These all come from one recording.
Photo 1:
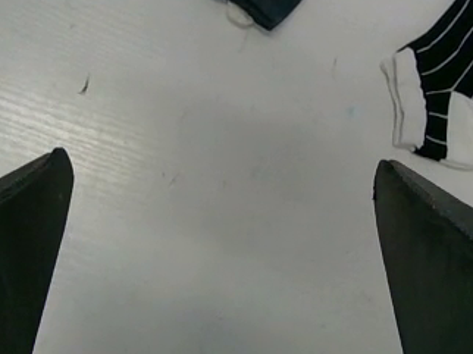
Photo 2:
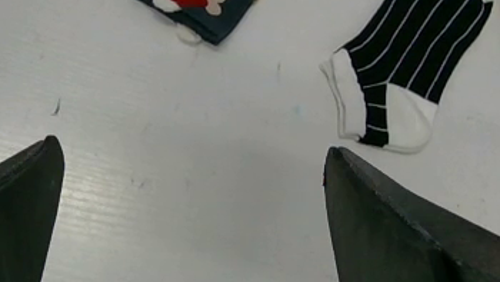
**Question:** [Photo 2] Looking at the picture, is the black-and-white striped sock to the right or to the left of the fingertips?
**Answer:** Right.

